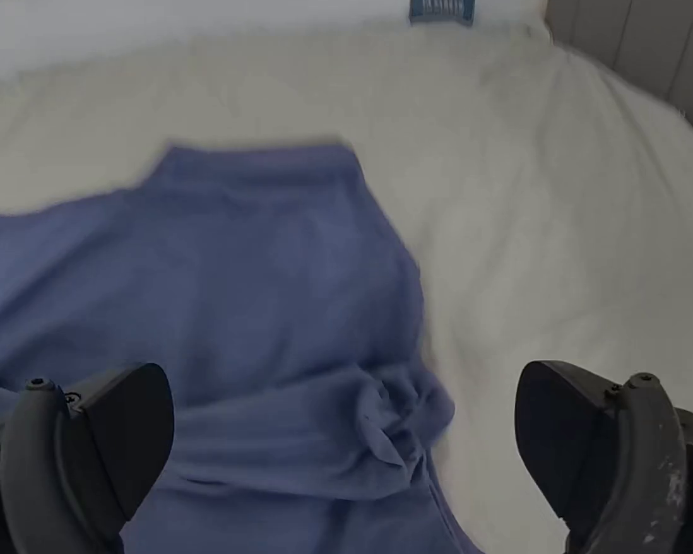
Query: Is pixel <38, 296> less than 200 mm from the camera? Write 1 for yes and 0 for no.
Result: 0
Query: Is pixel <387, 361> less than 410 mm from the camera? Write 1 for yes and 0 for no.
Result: 1
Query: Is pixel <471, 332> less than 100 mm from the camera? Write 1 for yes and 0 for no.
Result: 0
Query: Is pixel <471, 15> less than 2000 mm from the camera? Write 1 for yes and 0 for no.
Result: 1
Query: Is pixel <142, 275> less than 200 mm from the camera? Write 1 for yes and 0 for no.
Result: 0
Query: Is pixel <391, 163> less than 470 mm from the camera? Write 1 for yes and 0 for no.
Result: 1
